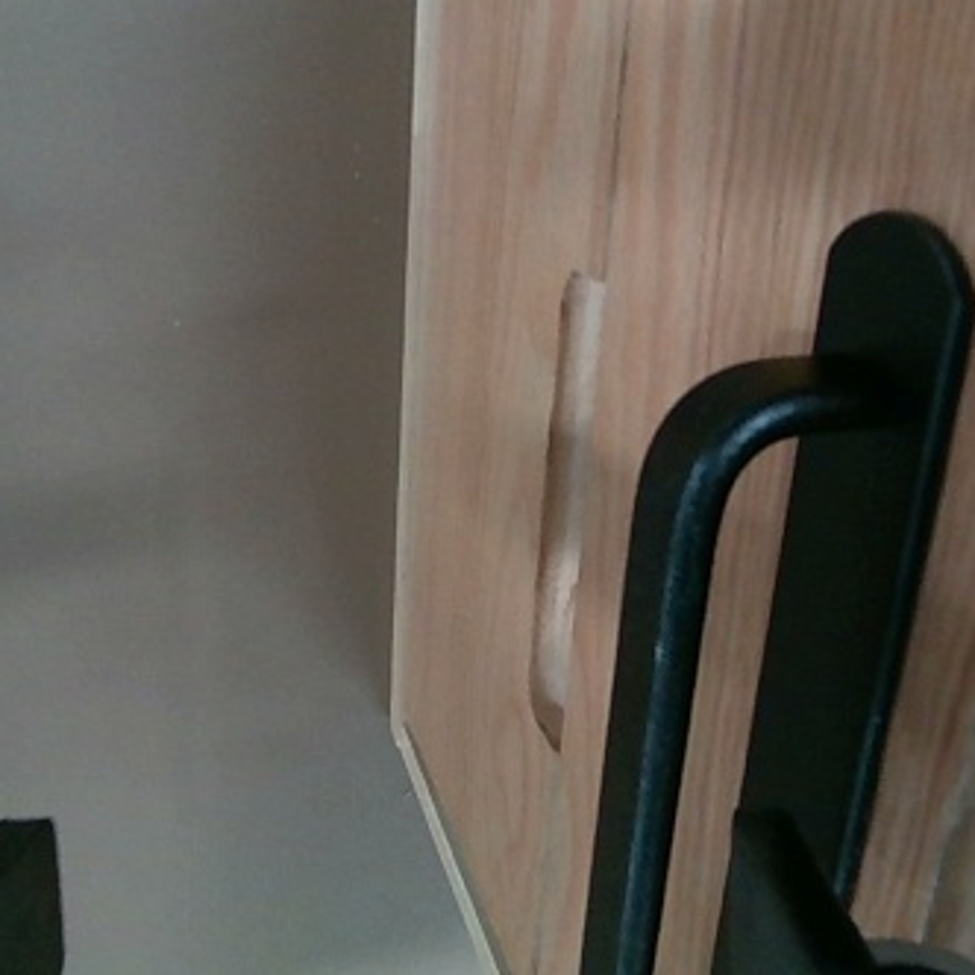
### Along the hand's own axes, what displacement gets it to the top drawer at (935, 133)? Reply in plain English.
Relative to the gripper's fingertips, the top drawer at (935, 133) is positioned 0.072 m to the right, 0.090 m up and 0.002 m back.

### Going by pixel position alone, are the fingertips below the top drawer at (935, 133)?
Yes.

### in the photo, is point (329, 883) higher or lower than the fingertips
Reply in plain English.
Point (329, 883) is lower in the photo.

